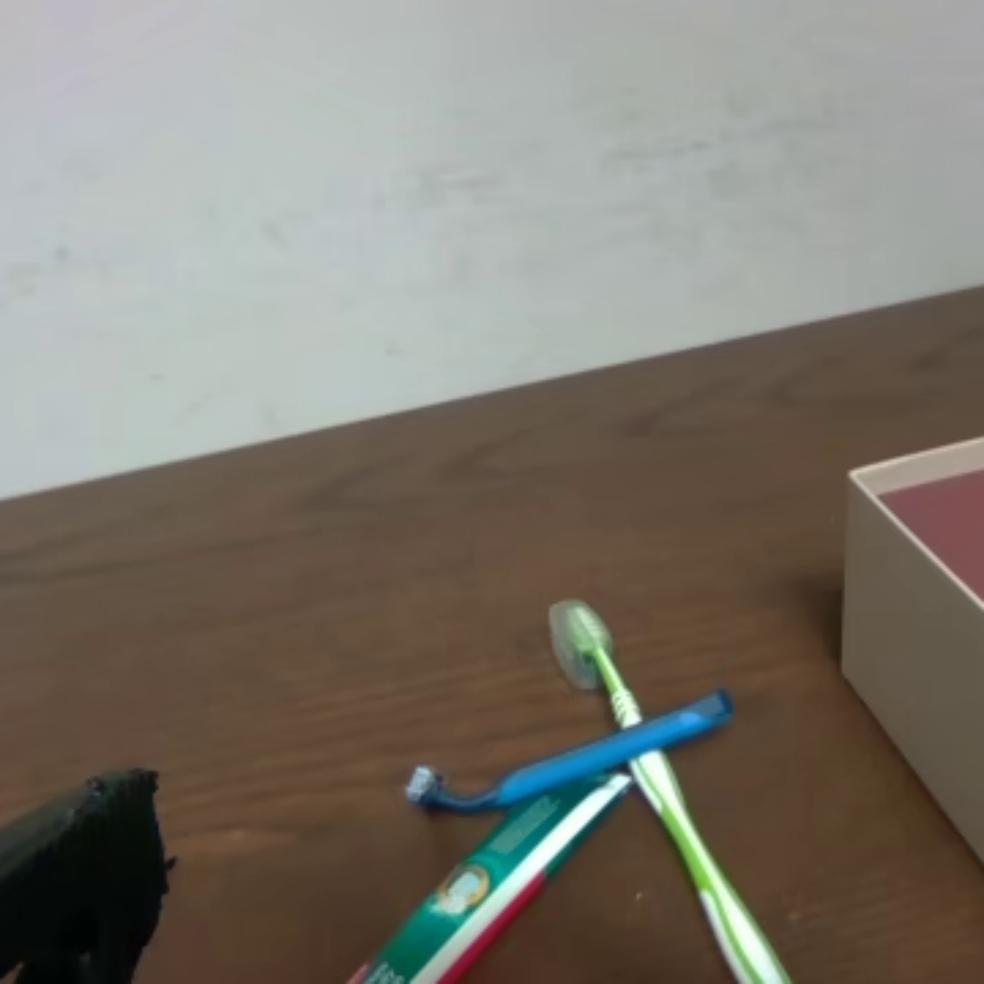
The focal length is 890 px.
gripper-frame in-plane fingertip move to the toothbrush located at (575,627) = Right: 0.3 cm, then down: 14.0 cm.
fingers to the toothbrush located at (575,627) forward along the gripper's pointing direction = 23.6 cm.
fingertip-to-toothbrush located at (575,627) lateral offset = Right: 0.3 cm.
